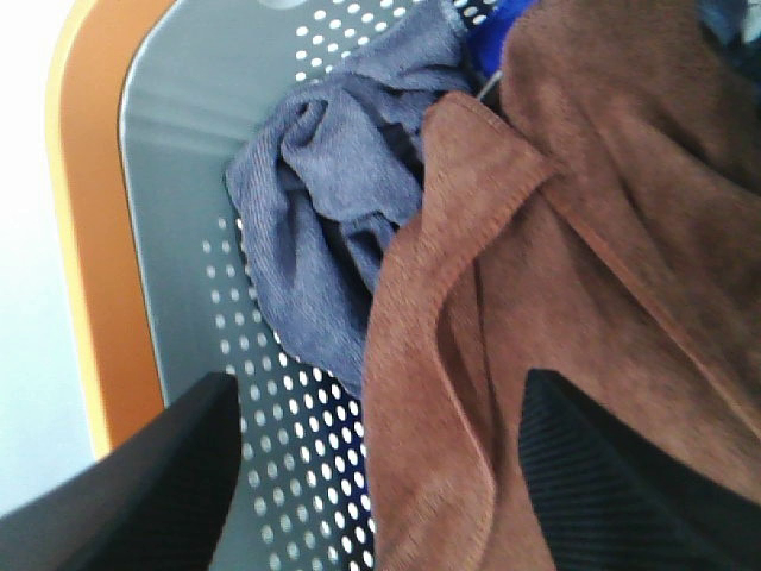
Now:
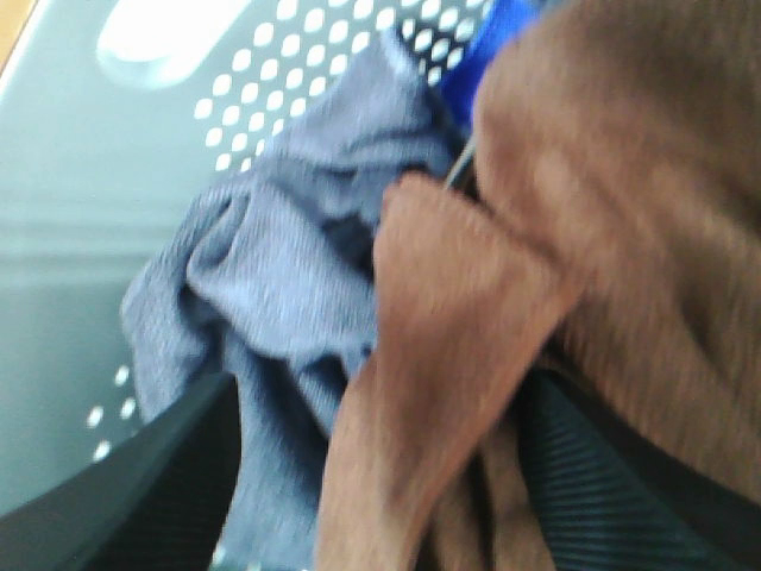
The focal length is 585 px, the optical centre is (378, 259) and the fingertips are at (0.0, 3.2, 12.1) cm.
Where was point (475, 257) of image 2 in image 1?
[493, 142]
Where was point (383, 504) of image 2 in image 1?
[421, 283]
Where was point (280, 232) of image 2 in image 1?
[352, 127]
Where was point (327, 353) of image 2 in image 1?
[367, 228]
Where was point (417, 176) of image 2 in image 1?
[459, 91]
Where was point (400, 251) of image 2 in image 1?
[446, 137]
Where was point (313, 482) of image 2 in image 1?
[355, 311]
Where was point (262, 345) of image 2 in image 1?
[329, 208]
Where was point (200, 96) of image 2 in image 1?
[301, 22]
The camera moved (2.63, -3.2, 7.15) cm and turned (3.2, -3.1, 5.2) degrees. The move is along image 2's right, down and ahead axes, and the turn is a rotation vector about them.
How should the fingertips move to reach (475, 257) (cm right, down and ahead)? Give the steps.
Match in image 1: (493, 142)
Lens distortion: small
Without the rotation = (493, 142) rotated by (-3.2, 3.1, -5.2) degrees = (515, 163)
Disparity in y = 163 - 257 = -94 px
Pixels from centre = 163 - 259 = -96 px
Depth = (focal length · move down - pixels from centre · move ahead) / disparity = (585 · (-3.2) - (-96) · 7.15) / (-94) = (-1872 - (-686.4)) / (-94) = -1185.6 / (-94) = 12.6 cm
Right of the camera = (x - centre x) · depth / focal length = (475 - 378) · 12.6 / 585 = 2.1 cm
Down from the camera = (y - centre y) · depth / focal length = (257 - 259) · 12.6 / 585 = 0.0 cm
From the fingertips = (right, down, depth) - fingertips = (2.1, 0.0, 12.6) - (0.0, 3.2, 12.1) = (2.1, -3.2, 0.5) cm
Would the fingertips close on that exact spot? no
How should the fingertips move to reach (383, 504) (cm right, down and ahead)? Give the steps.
Match in image 1: (421, 283)
Lens distortion: small
Without the rotation = (421, 283) rotated by (-3.2, 3.1, -5.2) degrees = (457, 311)
Disparity in y = 311 - 504 = -193 px
Pixels from centre = 311 - 259 = 52 px
Depth = (focal length · move down - pixels from centre · move ahead) / disparity = (585 · (-3.2) - 52 · 7.15) / (-193) = (-1872 - 371.8) / (-193) = -2243.8 / (-193) = 11.6 cm
Right of the camera = (x - centre x) · depth / focal length = (383 - 378) · 11.6 / 585 = 0.1 cm
Down from the camera = (y - centre y) · depth / focal length = (504 - 259) · 11.6 / 585 = 4.9 cm
From the fingertips = (right, down, depth) - fingertips = (0.1, 4.9, 11.6) - (0.0, 3.2, 12.1) = (0.1, 1.7, -0.5) cm
Would the fingertips close on that exact spot? maybe
